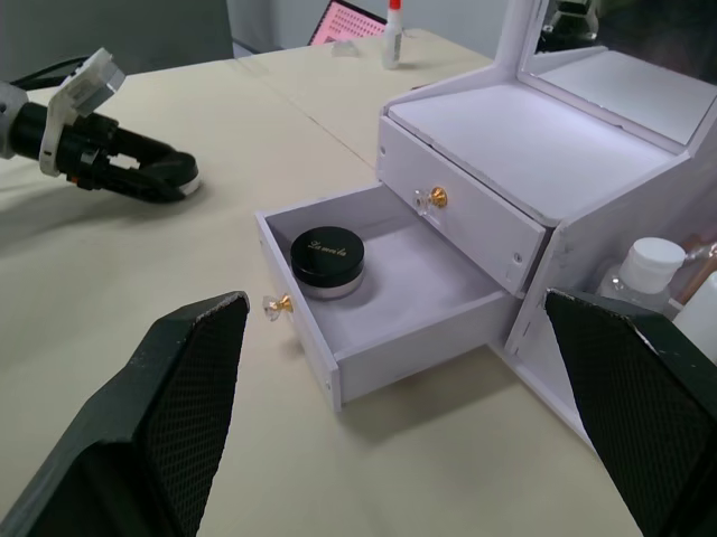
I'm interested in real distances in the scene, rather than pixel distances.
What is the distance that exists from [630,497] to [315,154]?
46.8 centimetres

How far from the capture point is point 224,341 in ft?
0.273

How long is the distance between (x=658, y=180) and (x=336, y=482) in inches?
9.64

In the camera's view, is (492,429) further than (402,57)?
No

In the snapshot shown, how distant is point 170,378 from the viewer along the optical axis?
0.063 m

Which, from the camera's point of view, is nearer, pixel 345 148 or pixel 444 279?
pixel 444 279

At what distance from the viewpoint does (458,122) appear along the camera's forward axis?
0.303 metres

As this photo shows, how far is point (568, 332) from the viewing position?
94 mm

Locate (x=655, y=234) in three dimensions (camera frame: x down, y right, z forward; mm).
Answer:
(-18, 189, 280)

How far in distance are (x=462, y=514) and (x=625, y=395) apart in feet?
0.644

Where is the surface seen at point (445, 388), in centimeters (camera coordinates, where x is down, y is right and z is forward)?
(8.3, 5.7, 29.0)

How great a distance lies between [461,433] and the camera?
26.8 cm

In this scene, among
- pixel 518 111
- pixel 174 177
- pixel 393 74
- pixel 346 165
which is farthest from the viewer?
pixel 393 74

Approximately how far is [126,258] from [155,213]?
0.063 m

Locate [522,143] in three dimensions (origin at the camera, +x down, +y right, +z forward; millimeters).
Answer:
(-76, 105, 284)

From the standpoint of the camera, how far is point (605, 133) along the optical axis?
0.300 m

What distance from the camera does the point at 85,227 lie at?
0.391 meters

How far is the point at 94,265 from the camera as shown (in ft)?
1.174

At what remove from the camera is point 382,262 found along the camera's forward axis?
1.161 ft

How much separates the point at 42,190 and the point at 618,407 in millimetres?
506

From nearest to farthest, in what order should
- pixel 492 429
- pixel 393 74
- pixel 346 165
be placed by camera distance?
pixel 492 429
pixel 346 165
pixel 393 74

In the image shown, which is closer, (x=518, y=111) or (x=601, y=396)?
(x=601, y=396)

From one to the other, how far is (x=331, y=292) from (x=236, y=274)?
0.296ft
